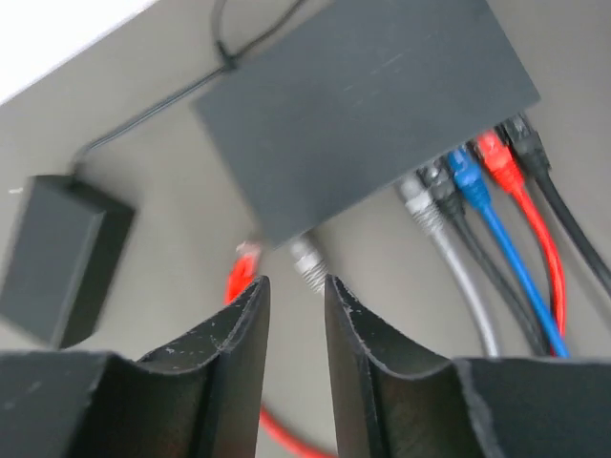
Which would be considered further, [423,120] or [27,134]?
[27,134]

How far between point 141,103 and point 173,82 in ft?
0.088

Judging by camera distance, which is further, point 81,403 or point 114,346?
point 114,346

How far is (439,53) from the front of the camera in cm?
20.0

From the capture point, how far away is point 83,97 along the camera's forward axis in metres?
0.260

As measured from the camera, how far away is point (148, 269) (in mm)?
263

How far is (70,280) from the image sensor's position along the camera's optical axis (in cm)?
23.3

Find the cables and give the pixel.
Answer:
(496, 231)

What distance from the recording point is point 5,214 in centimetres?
28.2

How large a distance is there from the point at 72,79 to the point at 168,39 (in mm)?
79

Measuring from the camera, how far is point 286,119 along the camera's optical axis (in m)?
0.216

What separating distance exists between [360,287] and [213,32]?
186 millimetres

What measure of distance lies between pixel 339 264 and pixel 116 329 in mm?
172

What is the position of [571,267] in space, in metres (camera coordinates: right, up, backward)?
(0.150, -0.020, -0.210)

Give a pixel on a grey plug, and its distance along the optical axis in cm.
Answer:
[307,260], 22.7 cm

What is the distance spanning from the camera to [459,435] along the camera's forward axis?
3.3 centimetres

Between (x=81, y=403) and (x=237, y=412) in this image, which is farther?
(x=237, y=412)

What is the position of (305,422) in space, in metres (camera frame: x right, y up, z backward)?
(0.000, -0.128, -0.252)

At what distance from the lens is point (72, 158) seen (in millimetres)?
266
